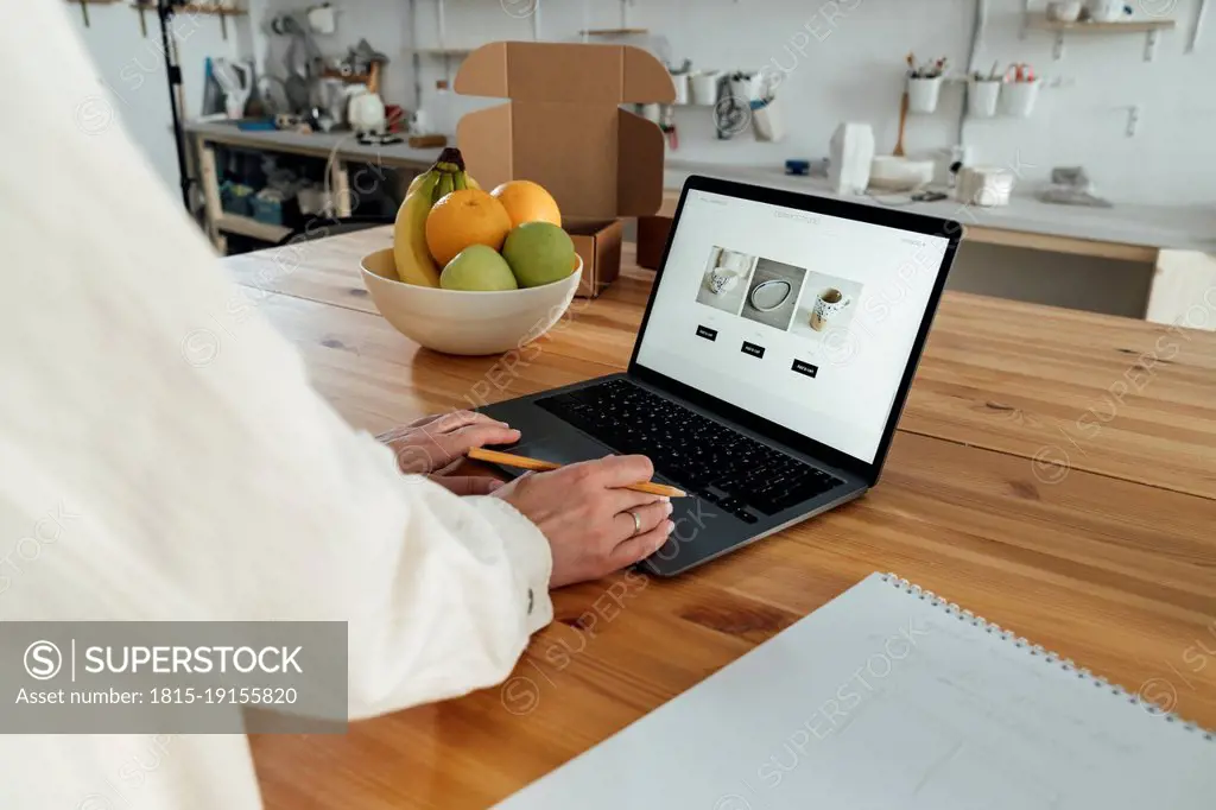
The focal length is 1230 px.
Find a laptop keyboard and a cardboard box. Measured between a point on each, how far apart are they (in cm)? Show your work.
Laptop keyboard: pixel (692, 449), depth: about 100.0 cm
Cardboard box: pixel (569, 135), depth: about 157.2 cm
Offset across the image: about 39.8 cm
Depth offset = 157.2 - 100.0 = 57.2 cm
Straight-line distance = sqrt(offset across the image^2 + depth offset^2) = sqrt(39.8^2 + 57.2^2) = 69.7 cm
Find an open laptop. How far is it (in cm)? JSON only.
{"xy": [758, 362], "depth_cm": 104.9}
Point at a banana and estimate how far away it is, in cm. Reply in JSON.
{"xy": [418, 213], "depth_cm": 127.5}
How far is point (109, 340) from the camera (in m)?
0.589
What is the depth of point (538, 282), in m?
1.247
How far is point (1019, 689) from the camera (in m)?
0.765
